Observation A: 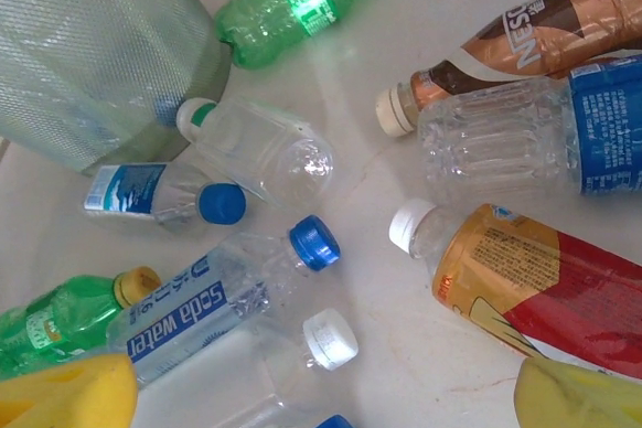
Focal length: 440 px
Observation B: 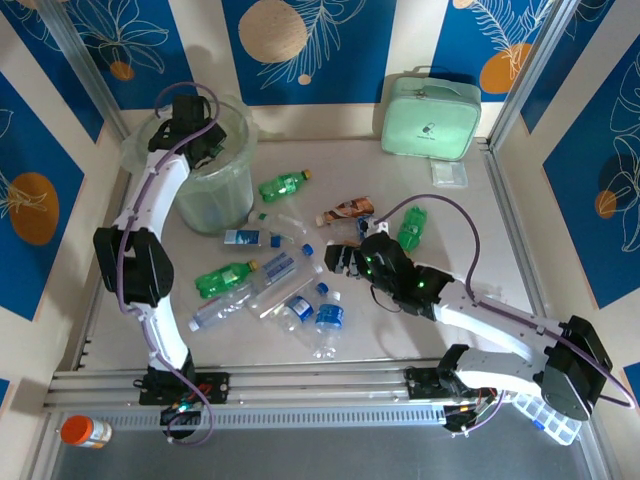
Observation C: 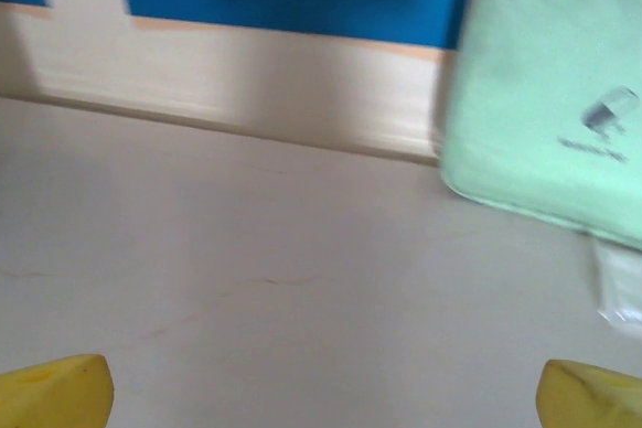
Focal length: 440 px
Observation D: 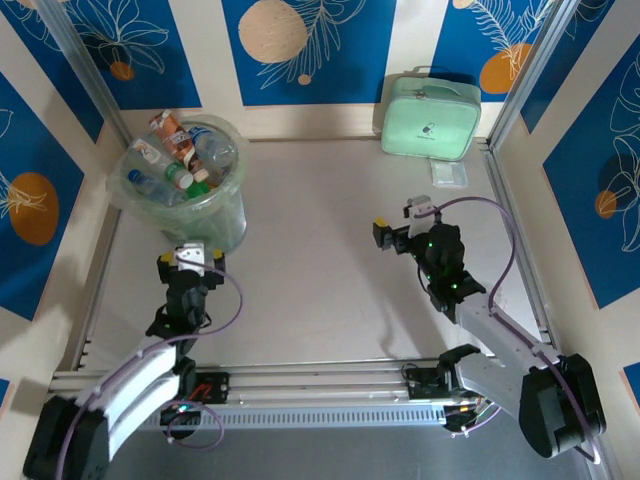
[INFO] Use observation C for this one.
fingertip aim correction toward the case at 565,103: right by 20.3 centimetres, up by 0.0 centimetres
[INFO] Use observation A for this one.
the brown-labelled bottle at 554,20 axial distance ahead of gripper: 17.6 centimetres
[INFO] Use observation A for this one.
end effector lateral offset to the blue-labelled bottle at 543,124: right by 10.1 centimetres
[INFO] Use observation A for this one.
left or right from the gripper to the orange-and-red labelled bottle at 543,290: right
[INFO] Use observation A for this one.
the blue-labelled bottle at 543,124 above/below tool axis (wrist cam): up by 2.3 centimetres
